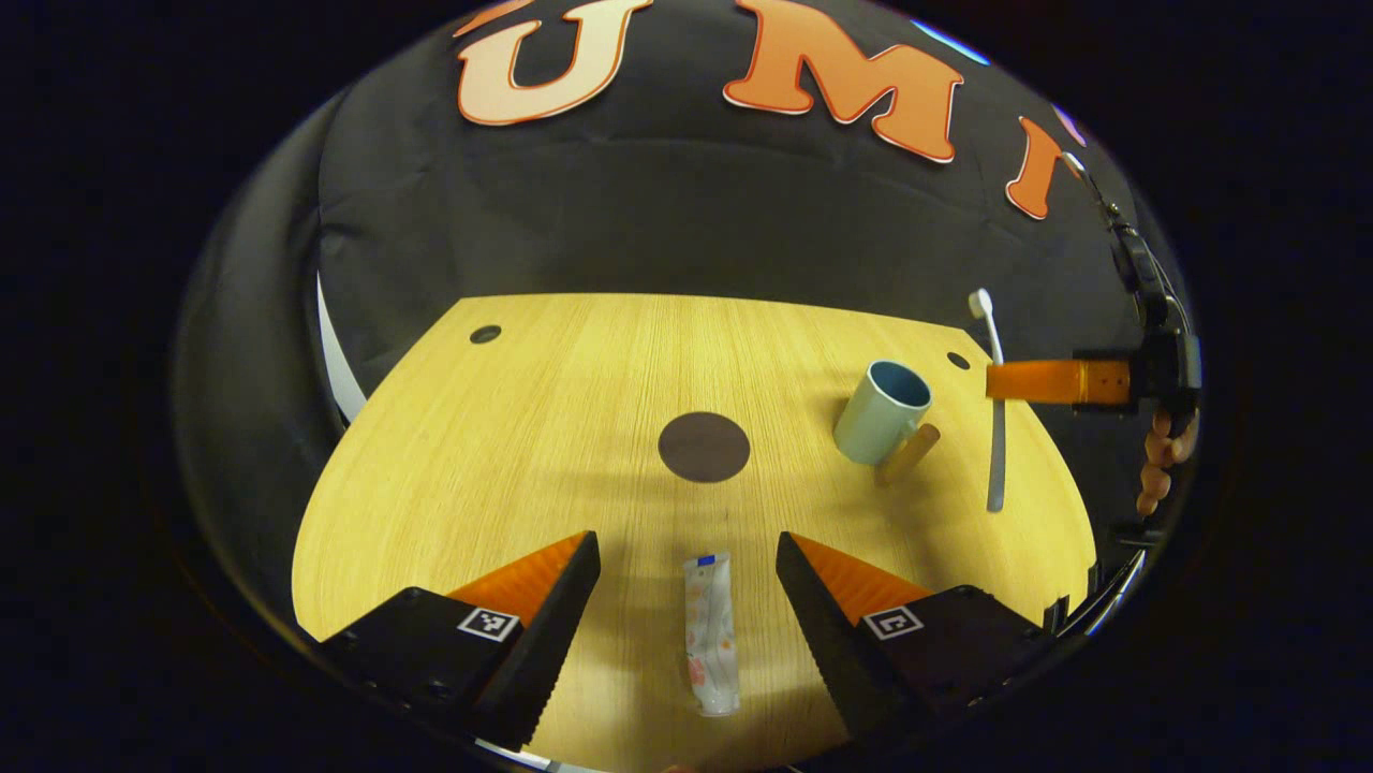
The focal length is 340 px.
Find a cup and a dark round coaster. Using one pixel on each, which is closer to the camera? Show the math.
Cup: at (881, 411), depth: about 25.9 cm
Dark round coaster: at (704, 447), depth: about 30.4 cm
Depths: 25.9 < 30.4
Closer: cup
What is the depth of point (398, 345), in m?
0.516
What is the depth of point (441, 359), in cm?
38.2
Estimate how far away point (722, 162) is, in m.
0.349
